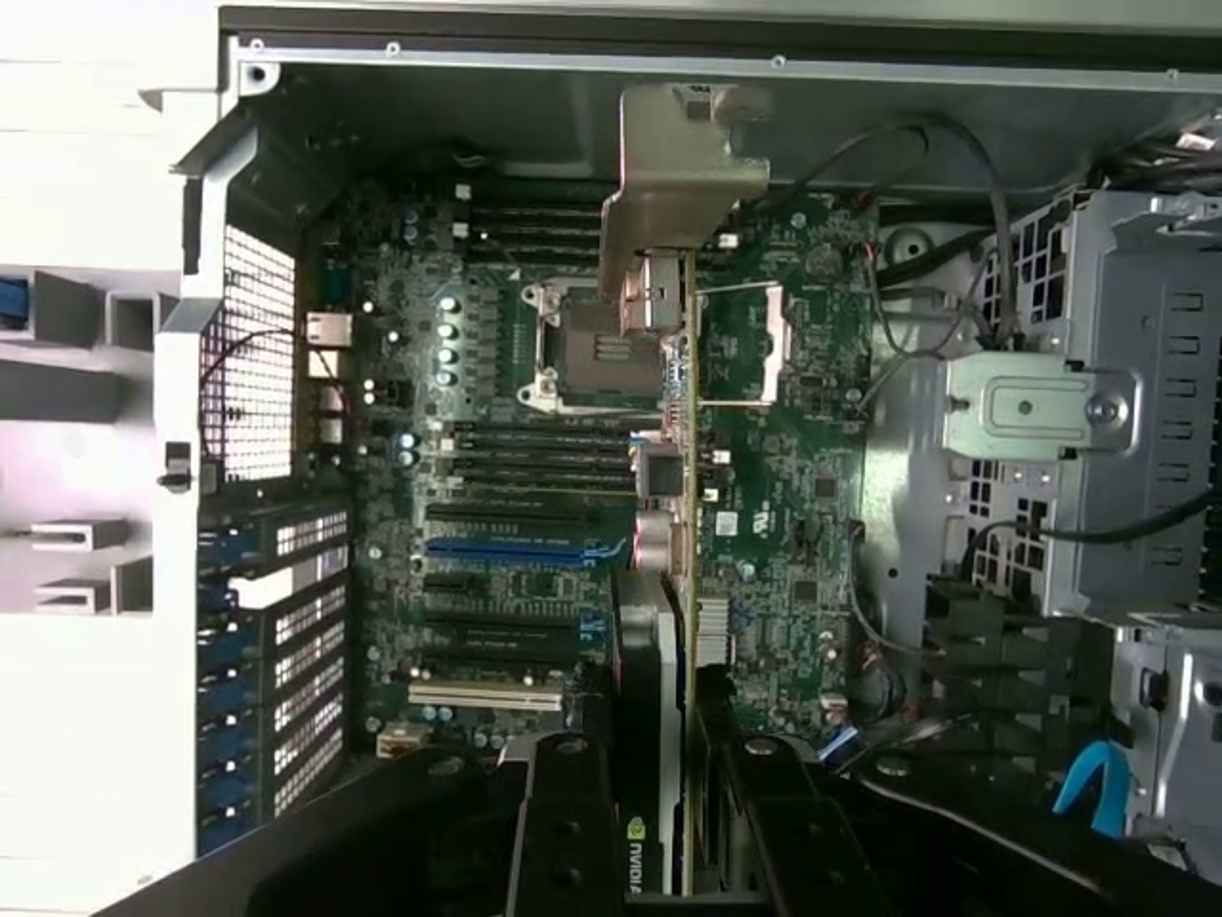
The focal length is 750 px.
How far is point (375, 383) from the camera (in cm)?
41.8
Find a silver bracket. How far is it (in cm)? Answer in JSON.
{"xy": [1016, 405], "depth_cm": 33.7}
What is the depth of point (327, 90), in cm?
29.8
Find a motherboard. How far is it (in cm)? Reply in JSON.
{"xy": [510, 459], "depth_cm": 42.3}
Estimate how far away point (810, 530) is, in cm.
42.4
